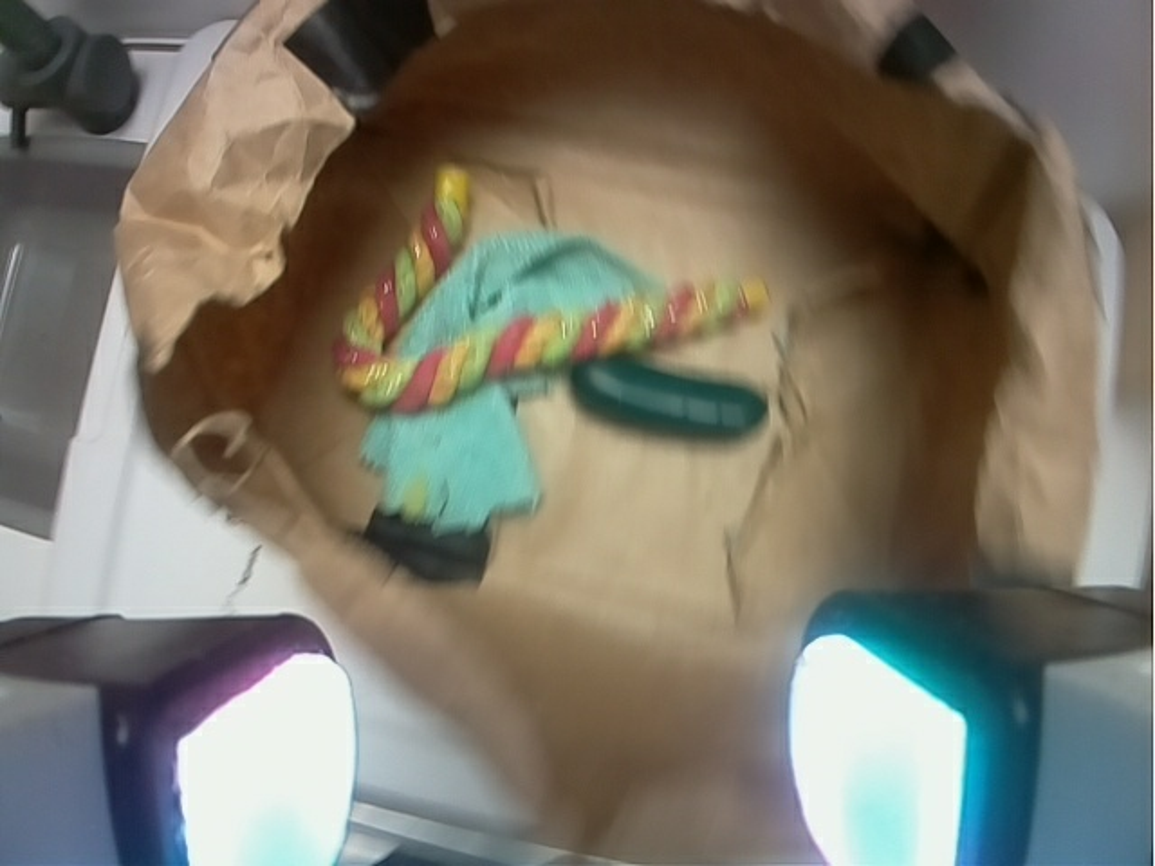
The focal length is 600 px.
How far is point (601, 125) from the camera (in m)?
0.236
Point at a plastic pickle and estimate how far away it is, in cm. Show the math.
Location: (672, 403)
Edges: (568, 378), (760, 423)
Apparent size = √((760 − 568)² + (423 − 378)²) = 197 px
Physical size ≈ 7.7 cm
Depth = focal length × physical size / apparent size = 600 × 7.7 / 197 = 23.5 cm
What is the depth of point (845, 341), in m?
0.238
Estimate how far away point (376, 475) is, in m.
0.225
